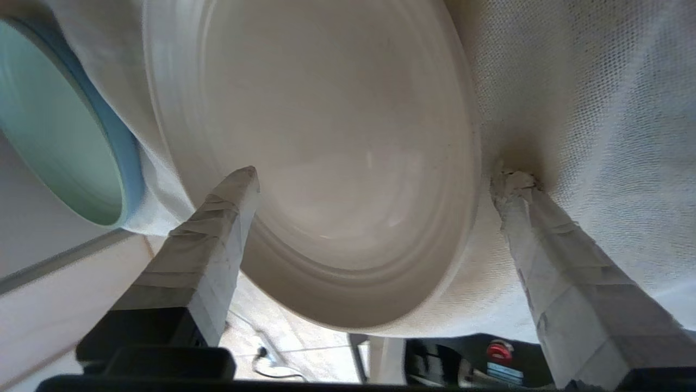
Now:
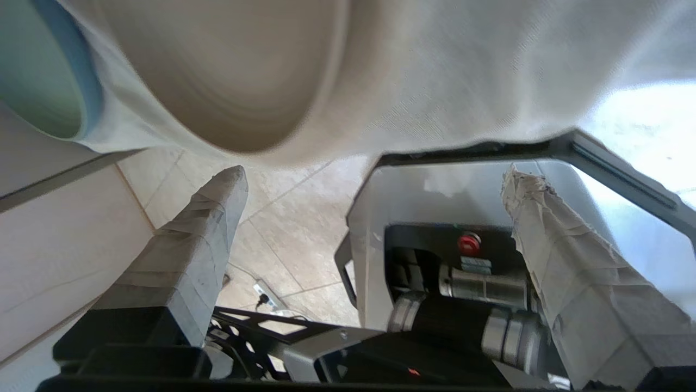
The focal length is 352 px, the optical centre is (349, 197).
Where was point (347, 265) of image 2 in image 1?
[360, 345]
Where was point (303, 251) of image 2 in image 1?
hidden
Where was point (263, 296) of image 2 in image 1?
[262, 349]
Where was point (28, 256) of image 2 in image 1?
[28, 288]
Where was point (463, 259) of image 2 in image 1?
[490, 365]
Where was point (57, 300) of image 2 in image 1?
[49, 335]
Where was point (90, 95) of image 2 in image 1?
[133, 194]
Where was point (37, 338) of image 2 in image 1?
[21, 375]
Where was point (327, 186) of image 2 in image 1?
hidden
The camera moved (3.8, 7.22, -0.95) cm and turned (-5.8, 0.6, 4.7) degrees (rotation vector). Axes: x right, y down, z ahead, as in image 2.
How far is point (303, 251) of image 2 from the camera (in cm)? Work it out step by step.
In image 1: hidden, so can't triangulate
Depth ~ 111.1 cm
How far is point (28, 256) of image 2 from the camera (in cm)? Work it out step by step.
In image 1: (28, 288)
Lens distortion: small
With the camera's turn undone = (28, 288) rotated by (5.8, -0.6, -4.7) degrees = (36, 277)
Parallax in y = 277 - 256 = 21 px
Pixels from centre = 277 - 197 = 80 px
Depth = (focal length * move down - pixels from centre * move ahead) / parallax = (352 * 7.22 - 80 * (-0.95)) / 21 = (2541.44 - (-76)) / 21 = 2617.44 / 21 = 124.6 cm
